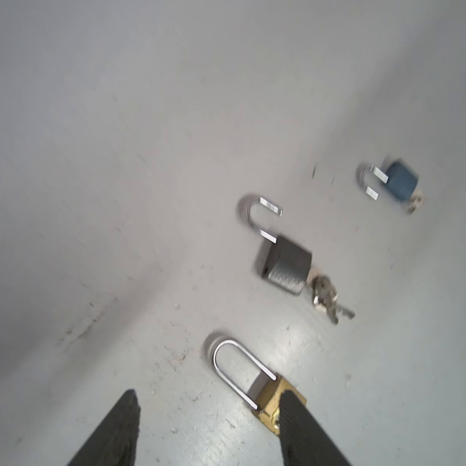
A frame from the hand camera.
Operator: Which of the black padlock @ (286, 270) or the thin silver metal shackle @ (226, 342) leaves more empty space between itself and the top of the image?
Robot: the thin silver metal shackle
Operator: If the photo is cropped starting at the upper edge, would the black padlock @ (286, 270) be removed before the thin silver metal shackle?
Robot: yes
